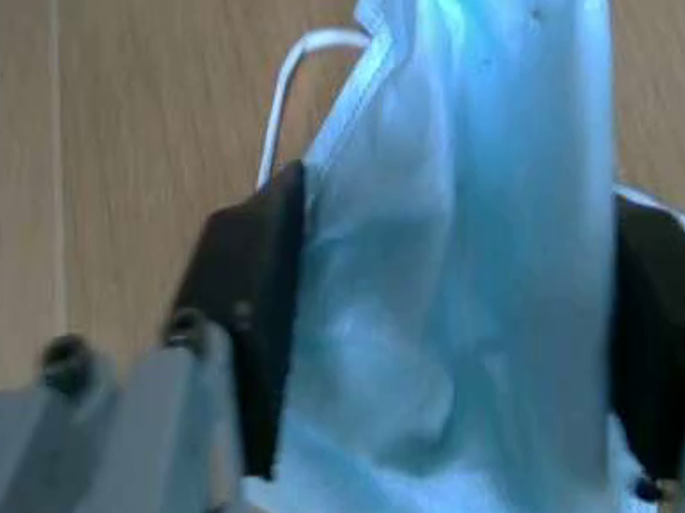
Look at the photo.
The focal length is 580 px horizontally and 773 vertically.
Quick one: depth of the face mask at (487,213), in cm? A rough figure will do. 12 cm from the camera.
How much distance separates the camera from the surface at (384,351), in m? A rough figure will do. Depth: 0.13 m.
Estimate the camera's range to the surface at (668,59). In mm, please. Estimated at 147 mm.
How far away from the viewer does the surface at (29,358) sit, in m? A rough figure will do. Approximately 0.15 m.
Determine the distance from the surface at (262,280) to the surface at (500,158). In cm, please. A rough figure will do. roughly 6 cm
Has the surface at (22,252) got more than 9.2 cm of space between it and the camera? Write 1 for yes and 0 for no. 1
